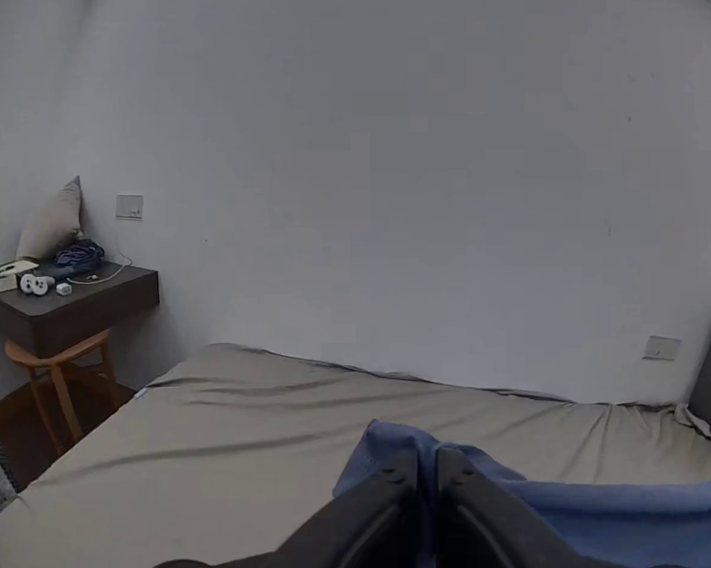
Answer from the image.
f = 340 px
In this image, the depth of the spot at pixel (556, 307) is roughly 990 mm.
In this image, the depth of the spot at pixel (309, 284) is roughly 1159 mm.
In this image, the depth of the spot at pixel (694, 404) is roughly 844 mm.
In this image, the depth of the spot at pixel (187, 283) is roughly 1278 mm.
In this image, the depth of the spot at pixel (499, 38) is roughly 847 mm.
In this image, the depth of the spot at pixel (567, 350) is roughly 1009 mm.
